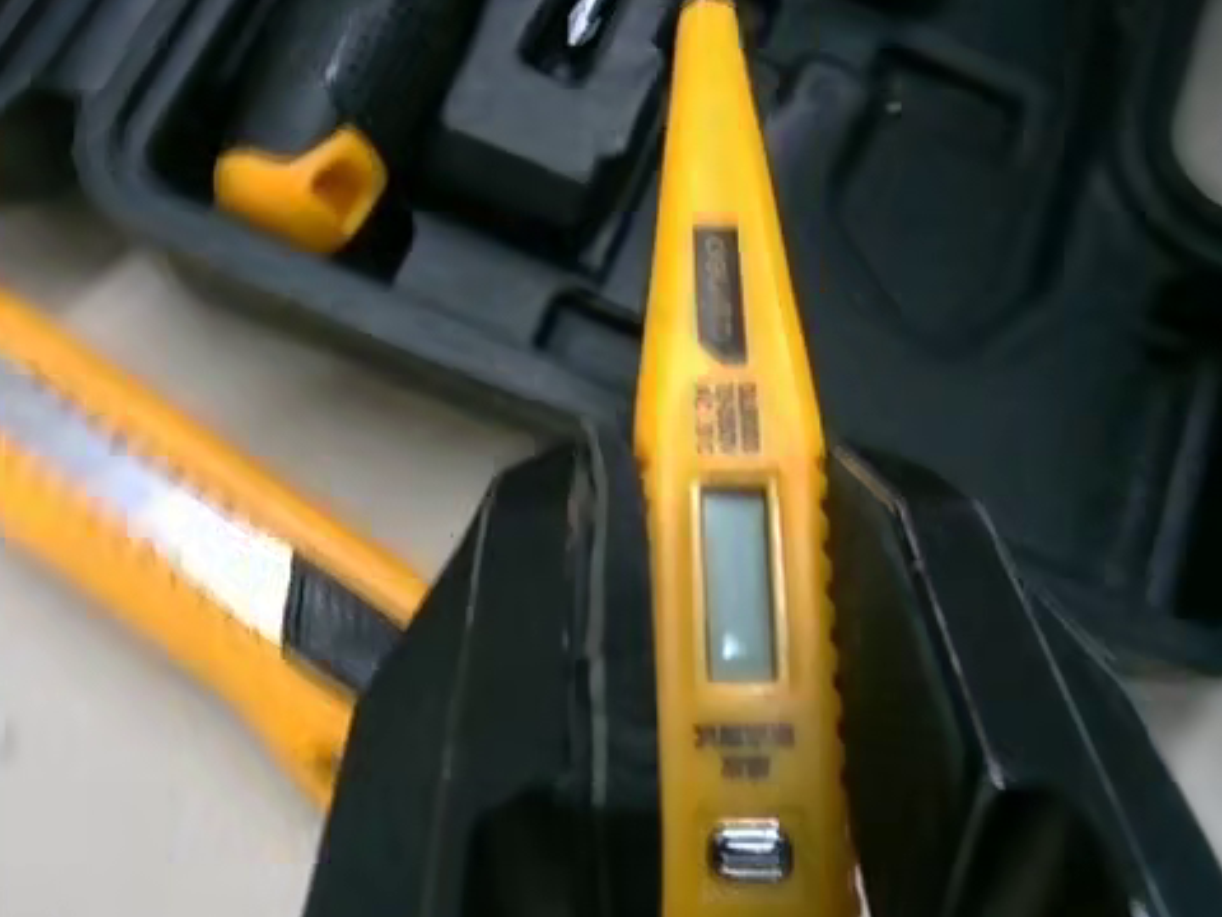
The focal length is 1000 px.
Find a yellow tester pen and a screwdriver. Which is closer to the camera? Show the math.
Yellow tester pen: at (762, 910), depth ~ 7.2 cm
Screwdriver: at (347, 100), depth ~ 13.3 cm
Compare the depths: 7.2 < 13.3
Closer: yellow tester pen
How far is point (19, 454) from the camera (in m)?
0.134
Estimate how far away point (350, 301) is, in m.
0.130
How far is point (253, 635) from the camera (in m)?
0.131
